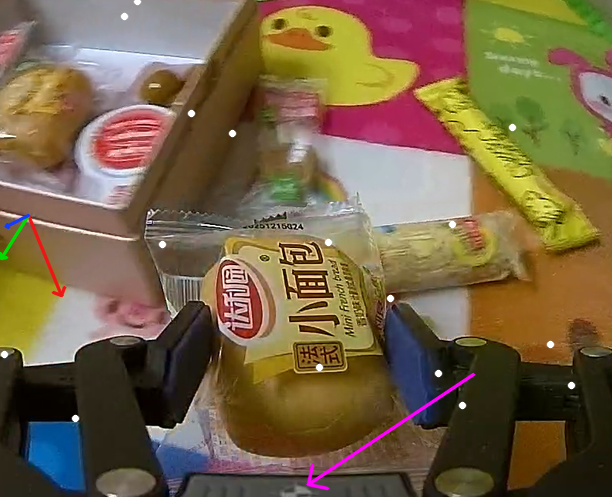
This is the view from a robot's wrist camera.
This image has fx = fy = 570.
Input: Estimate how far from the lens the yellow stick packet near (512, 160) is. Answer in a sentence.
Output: The depth is 29.0 cm.
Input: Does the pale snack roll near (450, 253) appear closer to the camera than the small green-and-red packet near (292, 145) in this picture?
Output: yes
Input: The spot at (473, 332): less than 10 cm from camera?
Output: no
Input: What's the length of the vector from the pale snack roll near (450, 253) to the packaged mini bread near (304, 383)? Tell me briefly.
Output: ~15.4 cm
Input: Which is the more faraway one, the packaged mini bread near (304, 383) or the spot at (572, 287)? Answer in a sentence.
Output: The farther one is the spot at (572, 287).
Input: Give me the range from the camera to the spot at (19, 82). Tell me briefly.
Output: 30.6 cm from the camera.
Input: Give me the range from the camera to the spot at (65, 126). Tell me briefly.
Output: Approximately 29.9 cm.
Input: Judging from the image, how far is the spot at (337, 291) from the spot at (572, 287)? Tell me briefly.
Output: Around 17.9 cm.
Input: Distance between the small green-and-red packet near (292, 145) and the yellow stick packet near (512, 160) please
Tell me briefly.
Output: Roughly 12.2 cm in a straight line.
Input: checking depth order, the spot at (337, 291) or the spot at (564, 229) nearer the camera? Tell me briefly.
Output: Should be the spot at (337, 291).
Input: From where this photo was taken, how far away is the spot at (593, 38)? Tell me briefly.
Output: Around 41.6 cm.
